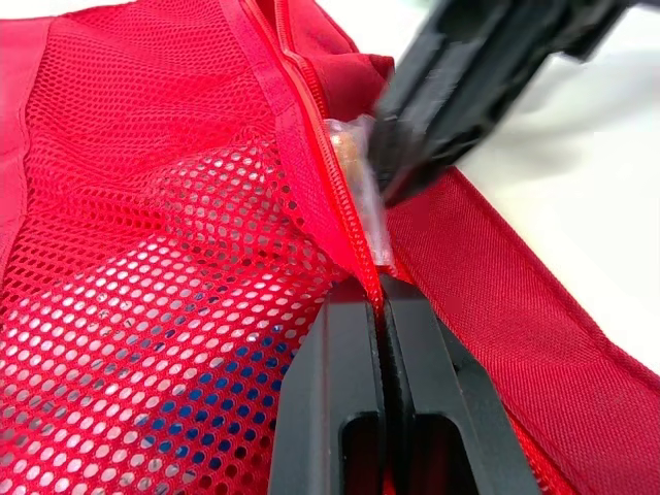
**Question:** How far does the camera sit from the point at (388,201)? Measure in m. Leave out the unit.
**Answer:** 0.127

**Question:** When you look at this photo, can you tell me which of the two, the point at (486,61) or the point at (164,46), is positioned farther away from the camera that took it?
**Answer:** point at (164,46)

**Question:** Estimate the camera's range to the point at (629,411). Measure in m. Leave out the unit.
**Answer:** 0.099

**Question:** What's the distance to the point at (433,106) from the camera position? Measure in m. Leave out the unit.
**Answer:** 0.103

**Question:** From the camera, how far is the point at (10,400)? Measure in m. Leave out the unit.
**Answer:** 0.098

